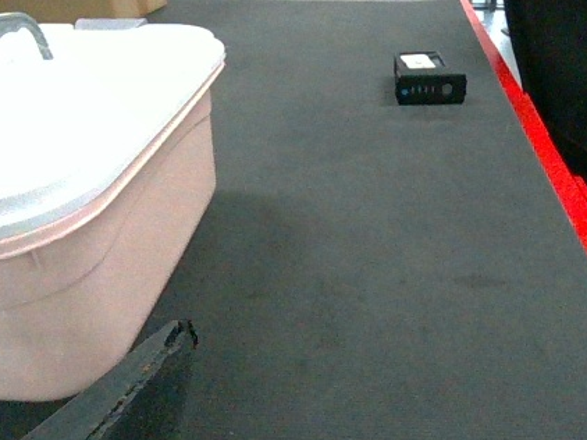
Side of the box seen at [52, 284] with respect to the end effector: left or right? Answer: left
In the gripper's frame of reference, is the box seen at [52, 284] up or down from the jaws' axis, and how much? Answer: down by 10.5 centimeters
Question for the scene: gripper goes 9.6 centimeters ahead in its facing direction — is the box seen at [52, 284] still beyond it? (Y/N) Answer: Y
